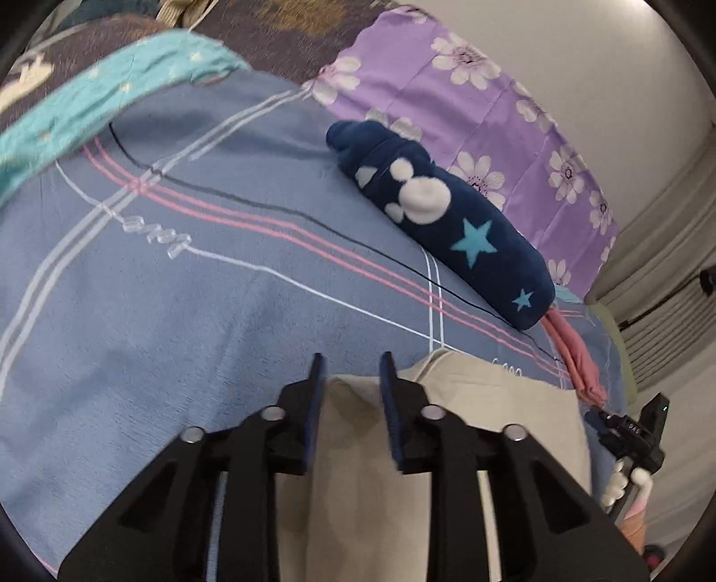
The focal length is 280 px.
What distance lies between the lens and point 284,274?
0.646 feet

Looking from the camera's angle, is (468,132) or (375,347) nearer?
(375,347)

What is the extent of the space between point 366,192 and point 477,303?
0.20 metres

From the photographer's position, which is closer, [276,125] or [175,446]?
[175,446]

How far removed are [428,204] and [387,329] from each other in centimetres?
17.4

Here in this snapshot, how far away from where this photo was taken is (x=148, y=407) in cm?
10.6

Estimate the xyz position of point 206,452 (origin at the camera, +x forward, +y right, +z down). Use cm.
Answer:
(6.2, -4.3, 4.7)

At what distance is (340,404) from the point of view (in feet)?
0.50

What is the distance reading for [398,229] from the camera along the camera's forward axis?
0.33 m

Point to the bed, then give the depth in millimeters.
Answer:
[178, 313], 147 millimeters

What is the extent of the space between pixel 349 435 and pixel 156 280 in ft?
0.53

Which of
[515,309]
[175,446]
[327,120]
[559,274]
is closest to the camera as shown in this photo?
[175,446]

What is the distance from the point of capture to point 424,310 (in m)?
0.25

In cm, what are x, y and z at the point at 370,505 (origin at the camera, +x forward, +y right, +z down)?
(12.0, 0.9, 12.0)

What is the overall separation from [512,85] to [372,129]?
0.81m

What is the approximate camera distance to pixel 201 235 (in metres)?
0.19

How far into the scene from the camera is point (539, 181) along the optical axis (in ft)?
2.62

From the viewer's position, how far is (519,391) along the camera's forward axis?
24.7 cm
